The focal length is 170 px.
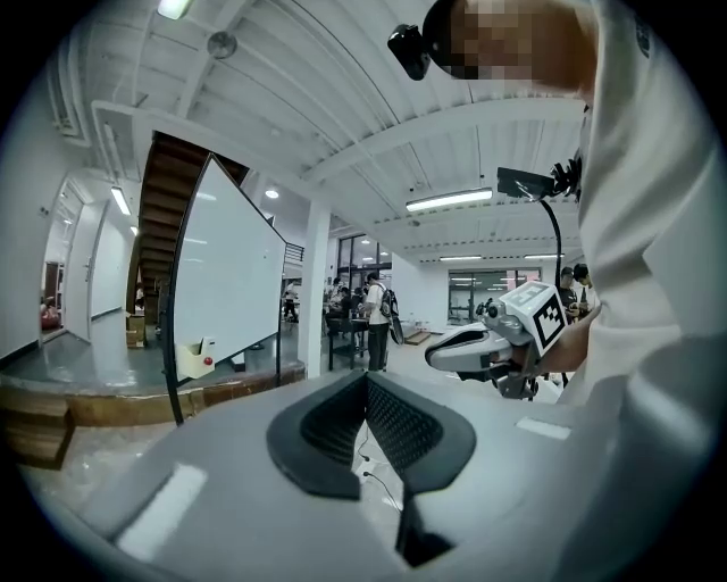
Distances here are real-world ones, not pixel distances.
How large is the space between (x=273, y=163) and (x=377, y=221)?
237.9cm

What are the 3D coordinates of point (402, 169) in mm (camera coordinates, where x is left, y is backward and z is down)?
(-537, -1985, -1579)

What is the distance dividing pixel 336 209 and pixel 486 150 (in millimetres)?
2253

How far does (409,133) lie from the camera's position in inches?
51.13

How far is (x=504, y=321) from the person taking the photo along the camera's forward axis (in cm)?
18.9

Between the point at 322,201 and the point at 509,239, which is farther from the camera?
the point at 509,239

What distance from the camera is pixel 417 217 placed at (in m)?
3.173

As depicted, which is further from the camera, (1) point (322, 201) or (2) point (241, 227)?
(1) point (322, 201)

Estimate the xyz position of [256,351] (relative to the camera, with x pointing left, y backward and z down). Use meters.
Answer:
(1.634, -2.313, 0.977)

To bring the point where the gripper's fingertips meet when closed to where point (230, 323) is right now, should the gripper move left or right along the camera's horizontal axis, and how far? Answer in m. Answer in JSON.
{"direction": "left", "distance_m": 0.709}

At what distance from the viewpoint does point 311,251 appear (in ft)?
7.476

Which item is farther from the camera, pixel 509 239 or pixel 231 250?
pixel 509 239

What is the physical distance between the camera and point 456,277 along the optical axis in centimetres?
524.0

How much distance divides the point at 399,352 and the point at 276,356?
300.7cm

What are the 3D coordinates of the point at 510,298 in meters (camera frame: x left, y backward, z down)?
(-0.222, -0.210, 0.015)

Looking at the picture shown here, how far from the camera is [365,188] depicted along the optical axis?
8.034ft

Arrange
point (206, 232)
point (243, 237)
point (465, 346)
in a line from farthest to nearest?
point (243, 237), point (206, 232), point (465, 346)

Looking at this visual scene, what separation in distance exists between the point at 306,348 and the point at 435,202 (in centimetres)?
264.2

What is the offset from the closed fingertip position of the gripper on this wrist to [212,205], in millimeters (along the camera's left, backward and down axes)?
(646, -443, -411)

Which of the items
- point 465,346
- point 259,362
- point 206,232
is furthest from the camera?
point 259,362

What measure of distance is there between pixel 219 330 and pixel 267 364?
157.9 cm

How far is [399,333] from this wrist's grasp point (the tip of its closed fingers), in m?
2.673

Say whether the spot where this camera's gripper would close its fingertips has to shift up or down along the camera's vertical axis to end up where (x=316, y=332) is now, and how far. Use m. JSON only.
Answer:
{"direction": "down", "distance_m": 0.550}

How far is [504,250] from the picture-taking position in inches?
161.20

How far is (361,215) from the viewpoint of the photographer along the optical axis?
3.184 meters

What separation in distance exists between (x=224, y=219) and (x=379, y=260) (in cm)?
489.9

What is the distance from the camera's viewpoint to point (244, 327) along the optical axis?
0.928 meters
